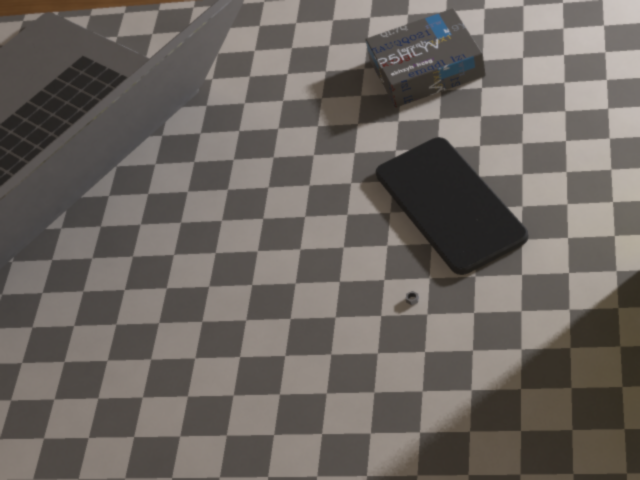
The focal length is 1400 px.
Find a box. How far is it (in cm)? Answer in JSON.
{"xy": [425, 57], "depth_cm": 126.6}
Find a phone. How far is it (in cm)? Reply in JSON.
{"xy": [451, 205], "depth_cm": 116.8}
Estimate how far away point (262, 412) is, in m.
1.07
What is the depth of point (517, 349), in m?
1.07
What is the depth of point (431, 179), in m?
1.19
